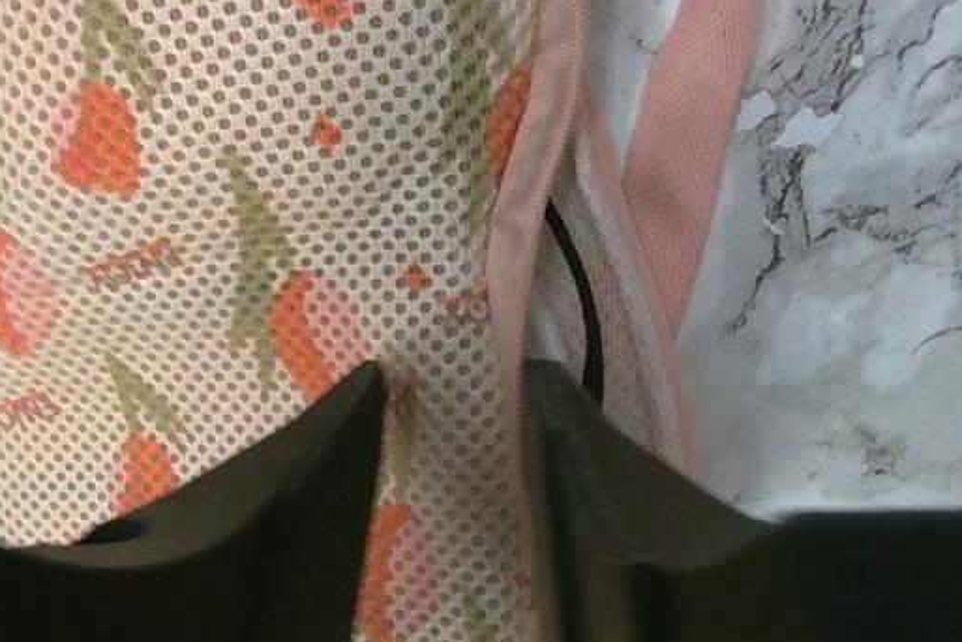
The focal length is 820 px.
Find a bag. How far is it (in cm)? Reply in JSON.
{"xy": [212, 25], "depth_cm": 13.2}
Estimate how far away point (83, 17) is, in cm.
13.7
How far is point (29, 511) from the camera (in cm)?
18.4
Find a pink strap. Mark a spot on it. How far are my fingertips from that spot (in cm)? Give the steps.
Where the fingertips would meet: pixel (453, 377), depth ≈ 14.9 cm
Pink strap: pixel (709, 44), depth ≈ 15.9 cm
Forward = object depth − fingertip depth = 15.9 − 14.9 = 1.0 cm
Right of the fingertips ≈ 5.0 cm
Down from the fingertips ≈ -6.4 cm
Straight-line distance = √(forward² + right² + down²) = √(1.0² + 5.0² + (-6.4)²) = 8.2 cm
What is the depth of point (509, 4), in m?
0.128
